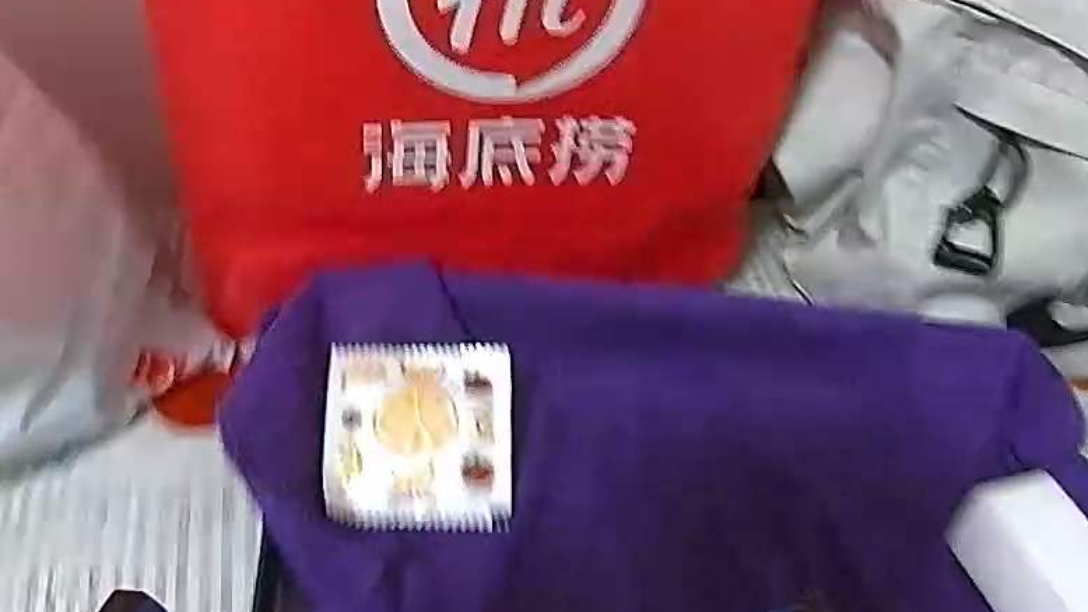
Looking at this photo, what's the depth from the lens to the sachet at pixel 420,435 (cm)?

About 29.7 centimetres.

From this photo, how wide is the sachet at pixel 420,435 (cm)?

About 6.5 centimetres.

